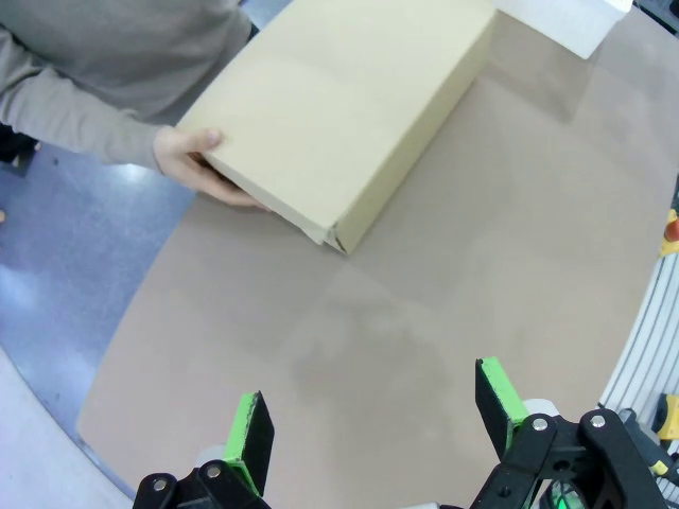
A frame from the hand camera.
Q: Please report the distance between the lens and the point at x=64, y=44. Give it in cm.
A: approx. 32.0 cm
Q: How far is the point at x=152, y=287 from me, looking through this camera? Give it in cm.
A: approx. 47.1 cm
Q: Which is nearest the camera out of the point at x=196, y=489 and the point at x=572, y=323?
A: the point at x=196, y=489
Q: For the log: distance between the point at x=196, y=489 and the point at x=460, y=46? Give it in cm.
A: approx. 44.9 cm
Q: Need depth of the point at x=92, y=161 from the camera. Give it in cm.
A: approx. 147.9 cm
